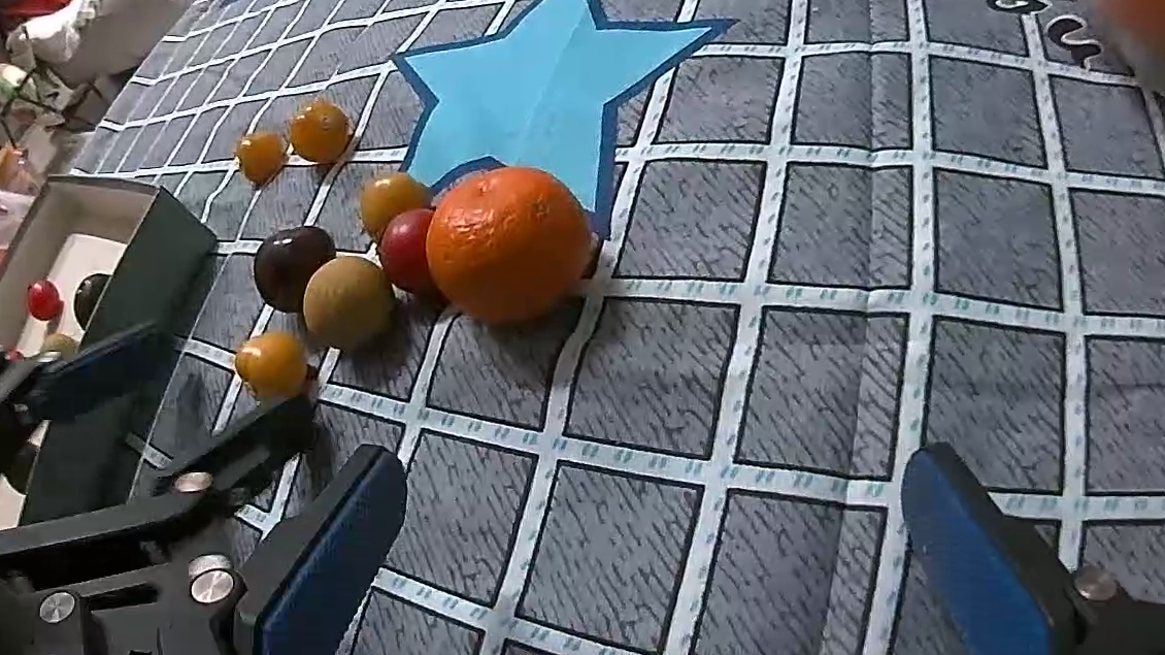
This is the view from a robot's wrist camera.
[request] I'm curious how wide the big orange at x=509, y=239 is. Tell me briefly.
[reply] The big orange at x=509, y=239: about 3.9 cm.
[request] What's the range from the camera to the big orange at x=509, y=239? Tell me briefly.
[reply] That's 13.8 cm.
